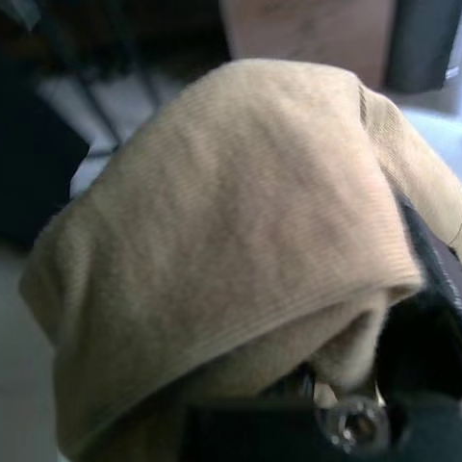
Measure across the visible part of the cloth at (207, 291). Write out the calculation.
Actual size ≈ 10.4 cm
Endpoints: (56, 422), (407, 121)
Apparent size = √((407 − 56)² + (422 − 121)²) = 462 px
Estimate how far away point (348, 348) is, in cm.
6.1
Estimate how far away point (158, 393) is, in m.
0.07
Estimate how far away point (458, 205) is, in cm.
11.7
